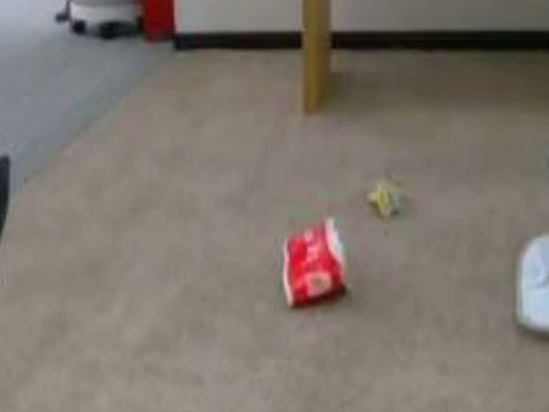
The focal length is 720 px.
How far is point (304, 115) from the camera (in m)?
1.828
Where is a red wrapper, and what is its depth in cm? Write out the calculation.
Location: (312, 273)
Edges: (282, 271), (342, 256)
Size in the image = sqrt((342 - 282)**2 + (271 - 256)**2) = 62 px
Actual size ~ 9.4 cm
Distance = focal length * actual size / size in the image = 720 * 9.4 / 62 = 109.2 cm
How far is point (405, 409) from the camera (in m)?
0.862
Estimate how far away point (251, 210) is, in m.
1.368
